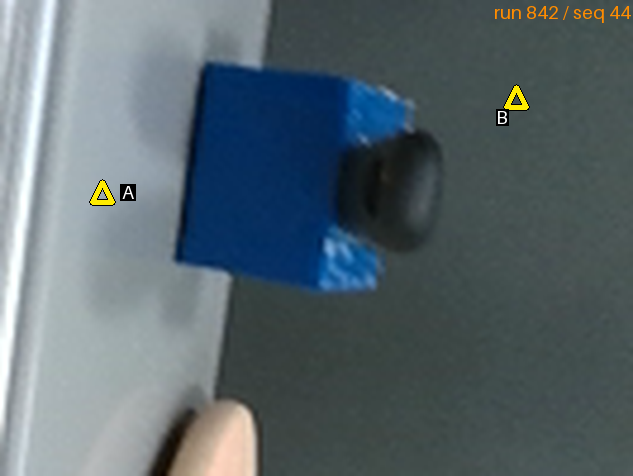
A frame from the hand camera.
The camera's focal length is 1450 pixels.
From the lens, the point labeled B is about 62 centimetres away.
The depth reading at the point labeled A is 29 centimetres.
